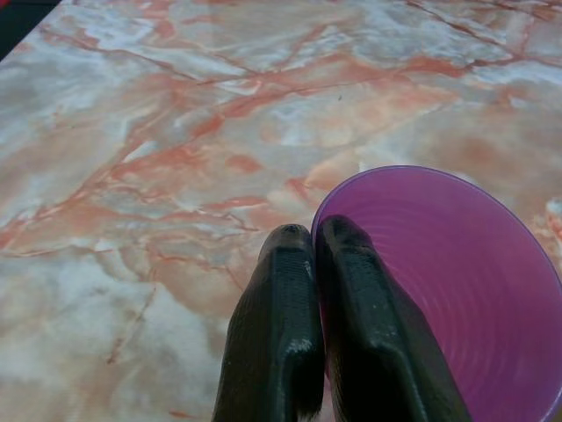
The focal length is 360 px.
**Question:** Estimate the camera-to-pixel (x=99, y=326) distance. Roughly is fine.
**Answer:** 18cm

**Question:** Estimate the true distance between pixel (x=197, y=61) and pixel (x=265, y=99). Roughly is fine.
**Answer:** 11cm

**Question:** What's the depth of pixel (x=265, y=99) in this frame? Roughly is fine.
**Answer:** 33cm

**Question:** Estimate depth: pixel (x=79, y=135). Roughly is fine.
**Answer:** 29cm

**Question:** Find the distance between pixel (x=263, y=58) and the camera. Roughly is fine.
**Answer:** 39cm

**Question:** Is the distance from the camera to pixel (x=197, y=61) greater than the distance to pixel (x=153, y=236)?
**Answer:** Yep

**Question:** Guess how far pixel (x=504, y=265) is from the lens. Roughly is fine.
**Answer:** 11cm

